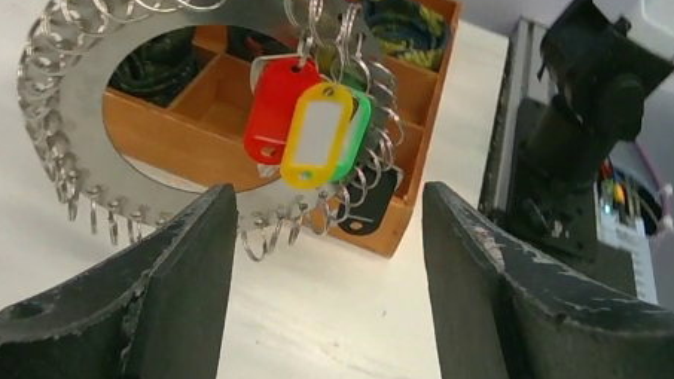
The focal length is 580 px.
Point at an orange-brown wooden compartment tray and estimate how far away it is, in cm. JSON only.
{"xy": [189, 138], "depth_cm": 38.0}
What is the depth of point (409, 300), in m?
0.368
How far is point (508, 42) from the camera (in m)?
0.693
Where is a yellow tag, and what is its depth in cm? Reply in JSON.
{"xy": [325, 106], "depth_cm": 20.5}
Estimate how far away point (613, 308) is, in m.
0.072
